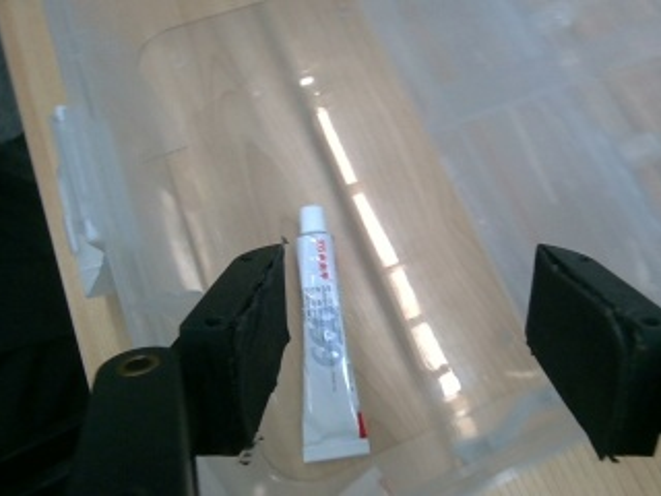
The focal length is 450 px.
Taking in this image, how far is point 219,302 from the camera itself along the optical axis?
79 mm

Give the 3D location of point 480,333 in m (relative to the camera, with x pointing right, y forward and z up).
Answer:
(0.086, 0.250, -0.049)

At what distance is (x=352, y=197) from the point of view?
0.277 meters

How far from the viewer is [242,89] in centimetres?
30.1

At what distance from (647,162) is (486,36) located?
13.9 centimetres

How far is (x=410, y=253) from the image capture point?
265 millimetres

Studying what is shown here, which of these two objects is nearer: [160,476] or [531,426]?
[160,476]

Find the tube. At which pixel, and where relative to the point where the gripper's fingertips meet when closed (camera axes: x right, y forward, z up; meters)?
[323,342], offset (-0.022, 0.133, -0.044)

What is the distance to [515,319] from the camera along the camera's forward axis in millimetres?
251

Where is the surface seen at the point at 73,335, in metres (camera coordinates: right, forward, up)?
(-0.148, 0.273, -0.051)

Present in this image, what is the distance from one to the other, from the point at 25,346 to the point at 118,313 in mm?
54

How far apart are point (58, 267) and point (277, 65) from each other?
18.7 centimetres

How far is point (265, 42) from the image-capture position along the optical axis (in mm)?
313

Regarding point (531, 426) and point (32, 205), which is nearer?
point (531, 426)

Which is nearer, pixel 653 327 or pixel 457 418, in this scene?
pixel 653 327

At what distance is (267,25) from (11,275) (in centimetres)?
22.5

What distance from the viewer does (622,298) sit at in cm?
7.3

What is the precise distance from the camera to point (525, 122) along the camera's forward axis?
0.287 meters
